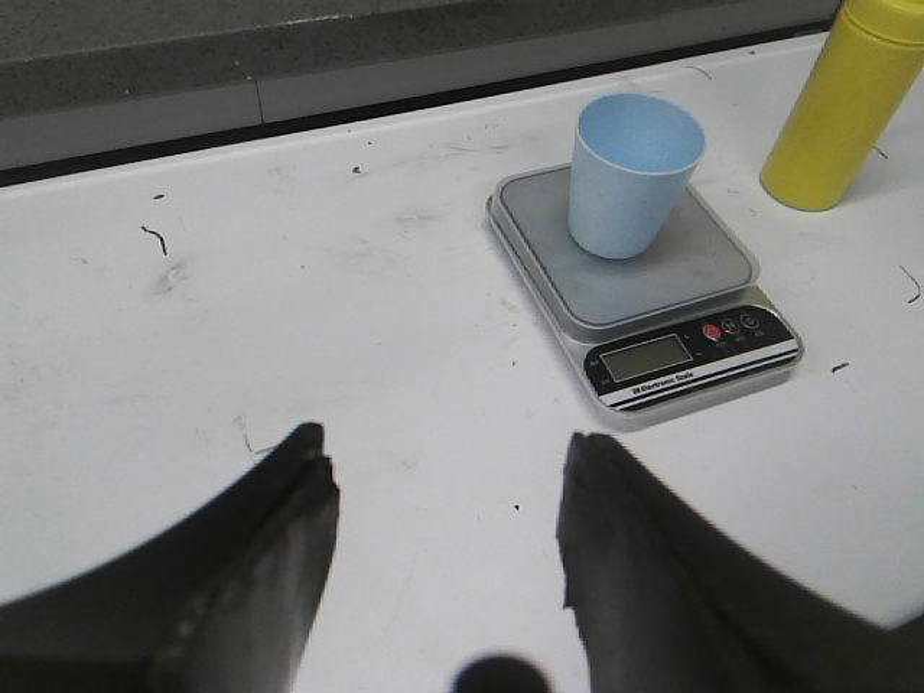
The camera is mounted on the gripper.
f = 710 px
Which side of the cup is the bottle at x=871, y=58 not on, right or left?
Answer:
Left.
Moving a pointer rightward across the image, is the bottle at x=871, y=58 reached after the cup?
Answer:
Yes.
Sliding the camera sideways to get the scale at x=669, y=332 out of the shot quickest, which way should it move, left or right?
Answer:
Left.
